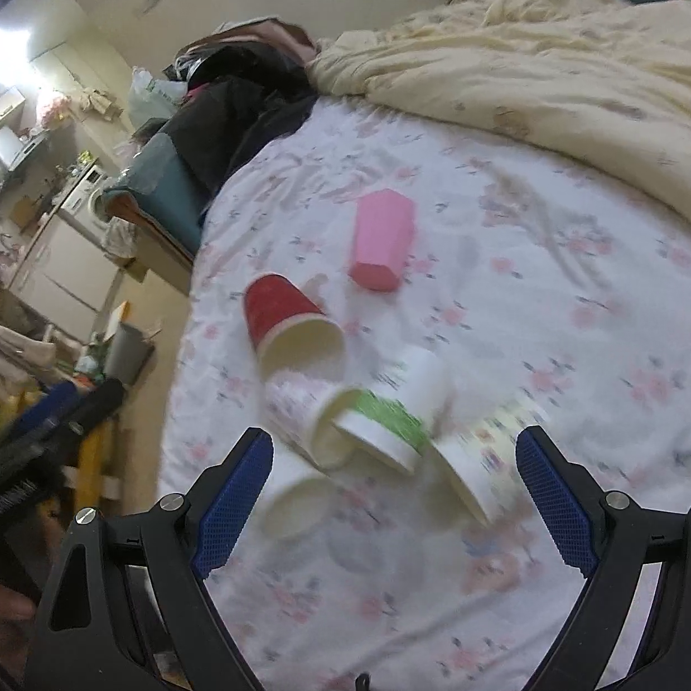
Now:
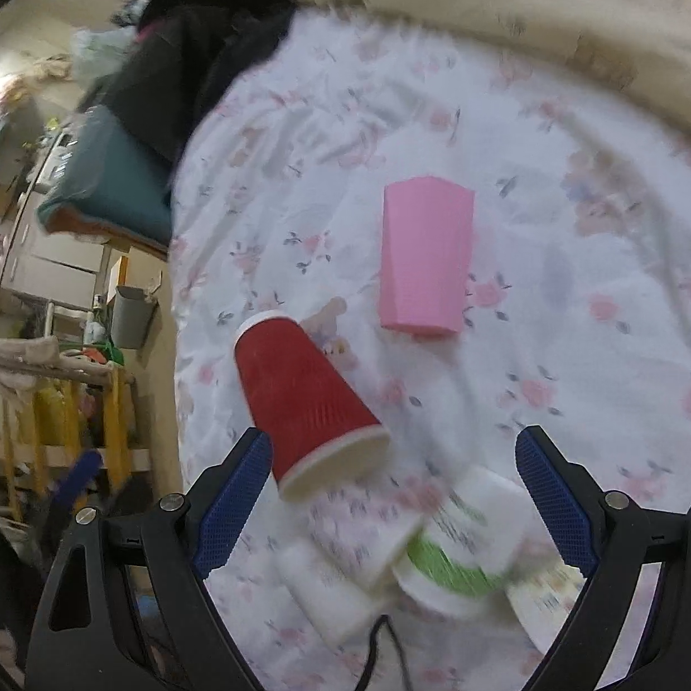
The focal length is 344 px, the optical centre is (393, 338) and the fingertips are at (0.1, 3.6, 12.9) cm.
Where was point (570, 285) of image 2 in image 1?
[478, 255]
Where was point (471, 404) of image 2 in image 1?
[405, 326]
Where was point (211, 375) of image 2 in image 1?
[214, 332]
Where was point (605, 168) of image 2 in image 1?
[507, 189]
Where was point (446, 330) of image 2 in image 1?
[391, 284]
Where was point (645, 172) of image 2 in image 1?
[533, 183]
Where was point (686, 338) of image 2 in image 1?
[568, 276]
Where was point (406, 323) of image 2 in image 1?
[363, 272]
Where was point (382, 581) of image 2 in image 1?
[323, 437]
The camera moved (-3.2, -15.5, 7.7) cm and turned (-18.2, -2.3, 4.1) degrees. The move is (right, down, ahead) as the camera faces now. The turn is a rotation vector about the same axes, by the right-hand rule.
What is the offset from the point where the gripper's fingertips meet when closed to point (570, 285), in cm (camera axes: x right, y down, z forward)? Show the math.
Same point in image 1: (478, 255)
Lens distortion: significant, but it mostly cancels in the depth
Corrected for the turn = (478, 255) rotated by (18.2, 2.3, -4.1) degrees = (495, 115)
Parallax in y = 115 − 285 = -170 px
Pixels from centre = 115 − 338 = -223 px
Depth = (focal length × move down − pixels from centre × move ahead) ÷ parallax = (344 × (-15.5) − (-223) × 7.7) ÷ (-170) = (-5332 − (-1717.1)) ÷ (-170) = -3614.9 ÷ (-170) = 21.3 cm
Right of the camera ≈ 12.3 cm
Down from the camera ≈ -3.6 cm
From the fingertips = (right, down, depth) − fingertips = (12.3, -3.6, 21.3) − (0.1, 3.6, 12.9) = (12.2, -7.2, 8.4) cm
If I closed now, would that point be between the fingertips? no
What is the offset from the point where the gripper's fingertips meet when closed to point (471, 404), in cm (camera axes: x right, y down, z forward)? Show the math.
Same point in image 1: (405, 326)
Lens distortion: small
Corrected for the turn = (405, 326) rotated by (18.2, 2.3, -4.1) degrees = (415, 210)
Parallax in y = 210 − 404 = -194 px
Pixels from centre = 210 − 338 = -128 px
Depth = (focal length × move down − pixels from centre × move ahead) ÷ parallax = (344 × (-15.5) − (-128) × 7.7) ÷ (-194) = (-5332 − (-985.6)) ÷ (-194) = -4346.4 ÷ (-194) = 22.4 cm
Right of the camera ≈ 5.2 cm
Down from the camera ≈ 4.5 cm
From the fingertips = (right, down, depth) − fingertips = (5.2, 4.5, 22.4) − (0.1, 3.6, 12.9) = (5.1, 0.9, 9.5) cm
If I closed now, would that point be between the fingertips? no
